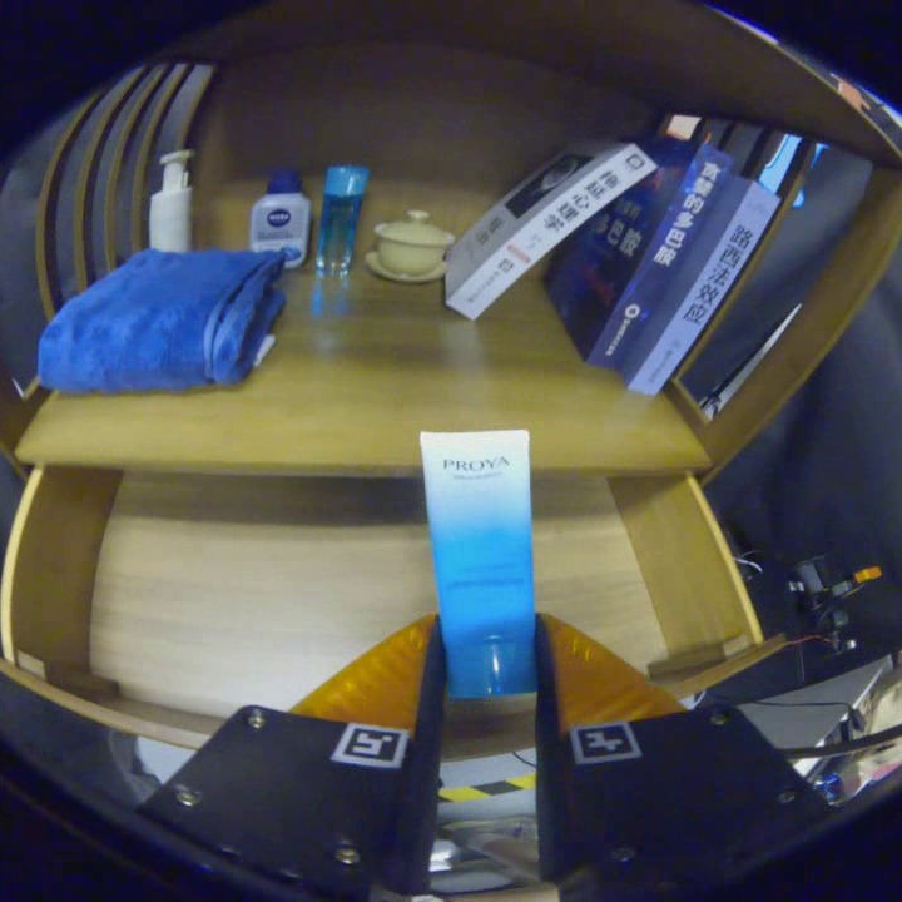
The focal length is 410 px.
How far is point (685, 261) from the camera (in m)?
0.261
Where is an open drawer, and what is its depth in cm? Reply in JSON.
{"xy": [208, 589], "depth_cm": 24.5}
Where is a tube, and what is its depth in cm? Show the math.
Location: (480, 558)
Endpoints: (432, 566), (532, 562)
Size in the image = sqrt((532 - 432)^2 + (566 - 562)^2) = 100 px
Actual size ≈ 3.5 cm
Depth = focal length * actual size / size in the image = 410 * 3.5 / 100 = 14.3 cm
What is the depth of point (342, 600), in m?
0.280
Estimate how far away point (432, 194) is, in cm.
36.1
